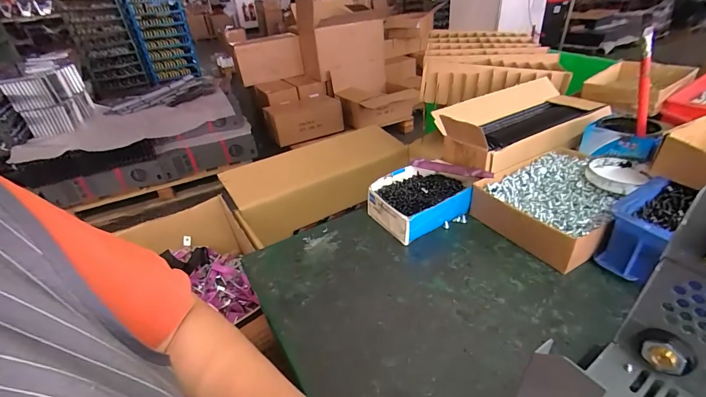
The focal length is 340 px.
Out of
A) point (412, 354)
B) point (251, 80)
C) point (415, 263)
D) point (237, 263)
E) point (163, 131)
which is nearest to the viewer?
point (412, 354)

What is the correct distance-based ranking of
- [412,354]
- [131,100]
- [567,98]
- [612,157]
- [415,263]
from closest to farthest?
[412,354]
[415,263]
[612,157]
[567,98]
[131,100]

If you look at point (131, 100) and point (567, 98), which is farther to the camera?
point (131, 100)

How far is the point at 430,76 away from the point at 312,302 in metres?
0.602

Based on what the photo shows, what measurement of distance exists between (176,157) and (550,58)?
1871 mm

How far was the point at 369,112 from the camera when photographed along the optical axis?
2380 millimetres

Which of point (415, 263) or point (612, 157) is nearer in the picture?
point (415, 263)

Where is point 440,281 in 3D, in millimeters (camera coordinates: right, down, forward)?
(110, 104, 422)

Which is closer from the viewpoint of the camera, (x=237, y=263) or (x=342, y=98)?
(x=237, y=263)

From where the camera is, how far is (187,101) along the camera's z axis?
7.421ft

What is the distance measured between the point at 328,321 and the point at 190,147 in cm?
194.9

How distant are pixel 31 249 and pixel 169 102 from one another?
2378 millimetres

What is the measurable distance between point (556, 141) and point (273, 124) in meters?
2.073

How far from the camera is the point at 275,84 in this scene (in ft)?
8.503

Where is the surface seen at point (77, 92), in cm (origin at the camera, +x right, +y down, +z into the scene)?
(-166.0, -63.5, 202.6)

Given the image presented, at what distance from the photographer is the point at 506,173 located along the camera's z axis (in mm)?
523

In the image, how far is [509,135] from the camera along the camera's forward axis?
59.2cm

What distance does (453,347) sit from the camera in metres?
0.349

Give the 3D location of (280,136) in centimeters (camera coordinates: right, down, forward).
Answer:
(-51.1, -43.5, 237.7)

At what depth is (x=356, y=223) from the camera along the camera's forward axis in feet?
1.776

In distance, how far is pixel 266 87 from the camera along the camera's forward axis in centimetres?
255.6

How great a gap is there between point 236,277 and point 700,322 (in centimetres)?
71.5

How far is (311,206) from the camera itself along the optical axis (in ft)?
3.208
